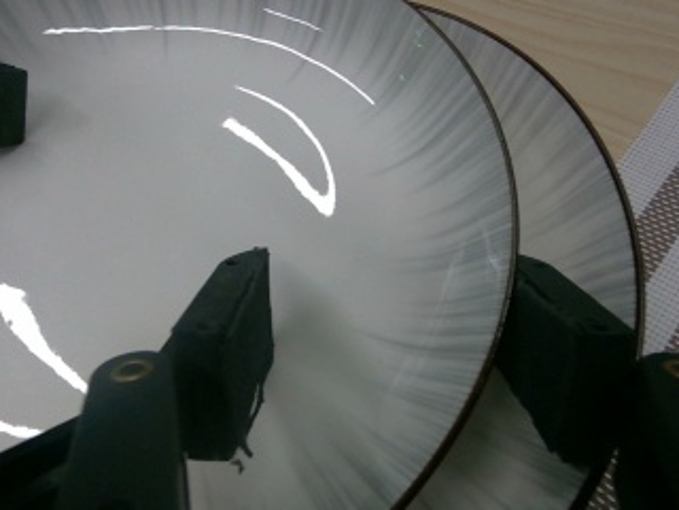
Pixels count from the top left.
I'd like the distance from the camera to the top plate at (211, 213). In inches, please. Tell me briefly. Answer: The distance from the camera to the top plate at (211, 213) is 5.6 in.
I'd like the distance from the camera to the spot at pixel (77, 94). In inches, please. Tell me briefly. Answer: The distance from the camera to the spot at pixel (77, 94) is 6.6 in.
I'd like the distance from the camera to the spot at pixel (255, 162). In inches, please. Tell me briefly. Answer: The distance from the camera to the spot at pixel (255, 162) is 5.8 in.
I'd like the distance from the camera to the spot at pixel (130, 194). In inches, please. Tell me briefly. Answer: The distance from the camera to the spot at pixel (130, 194) is 6.0 in.
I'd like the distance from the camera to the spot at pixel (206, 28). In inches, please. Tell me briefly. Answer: The distance from the camera to the spot at pixel (206, 28) is 6.5 in.
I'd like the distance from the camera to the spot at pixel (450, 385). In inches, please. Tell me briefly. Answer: The distance from the camera to the spot at pixel (450, 385) is 3.5 in.
